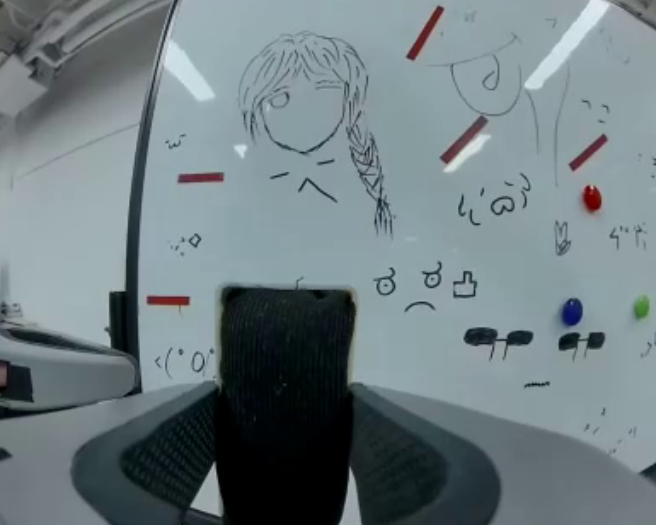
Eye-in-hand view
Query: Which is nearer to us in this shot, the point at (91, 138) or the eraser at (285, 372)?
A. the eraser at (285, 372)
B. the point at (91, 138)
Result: A
